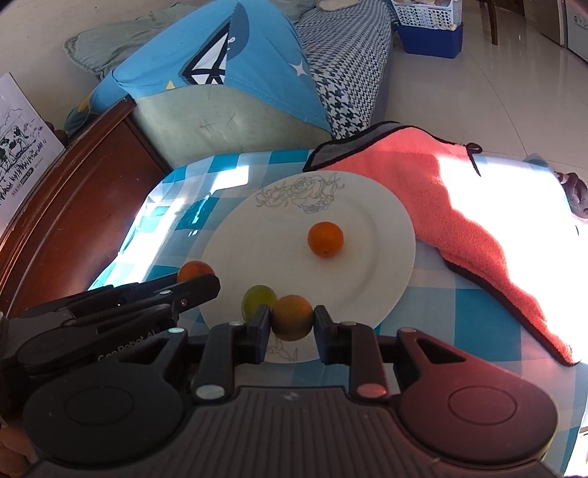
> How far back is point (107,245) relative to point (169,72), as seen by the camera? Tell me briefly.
It's 8 cm farther away.
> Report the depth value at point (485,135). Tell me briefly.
I'd estimate 69 cm.
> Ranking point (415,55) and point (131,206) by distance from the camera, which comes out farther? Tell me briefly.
Probably point (415,55).
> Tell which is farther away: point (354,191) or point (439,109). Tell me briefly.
My answer is point (439,109).
